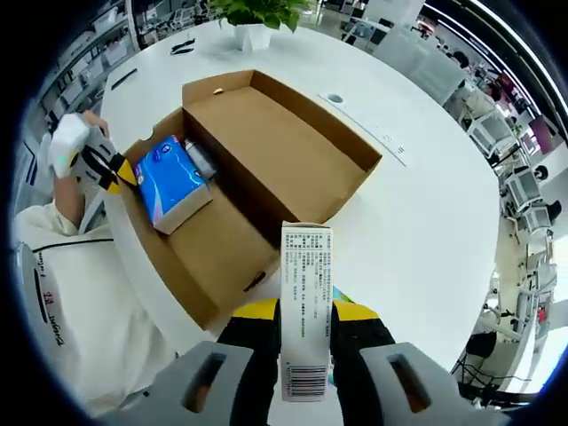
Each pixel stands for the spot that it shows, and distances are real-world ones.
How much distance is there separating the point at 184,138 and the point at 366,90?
1.733ft

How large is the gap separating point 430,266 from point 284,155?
13.35 inches

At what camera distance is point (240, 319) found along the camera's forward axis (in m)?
0.08

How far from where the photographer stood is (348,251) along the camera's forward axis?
28.5cm

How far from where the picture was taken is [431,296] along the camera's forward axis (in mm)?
276

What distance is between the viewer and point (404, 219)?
0.32 m

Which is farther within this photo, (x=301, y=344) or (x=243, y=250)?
(x=243, y=250)

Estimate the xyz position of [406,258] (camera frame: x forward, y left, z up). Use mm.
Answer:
(295, -193, -77)

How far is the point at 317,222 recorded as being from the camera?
19.5 centimetres

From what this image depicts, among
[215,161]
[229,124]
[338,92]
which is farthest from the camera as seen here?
[338,92]

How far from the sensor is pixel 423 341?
243 mm

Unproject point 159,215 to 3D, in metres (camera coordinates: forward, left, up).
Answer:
(0.202, 0.190, 0.002)

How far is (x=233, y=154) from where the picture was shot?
0.21 metres

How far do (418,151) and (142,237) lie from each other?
596mm

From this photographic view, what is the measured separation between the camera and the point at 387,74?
56.3 cm

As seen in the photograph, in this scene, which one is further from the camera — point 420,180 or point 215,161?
point 420,180

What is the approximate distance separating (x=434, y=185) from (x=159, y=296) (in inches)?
24.03

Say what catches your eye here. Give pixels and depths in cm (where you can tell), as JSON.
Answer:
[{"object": "potted plant", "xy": [253, 22]}, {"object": "blue pack", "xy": [170, 182], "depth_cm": 21.9}, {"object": "white printed carton", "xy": [306, 266], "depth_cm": 9.4}]
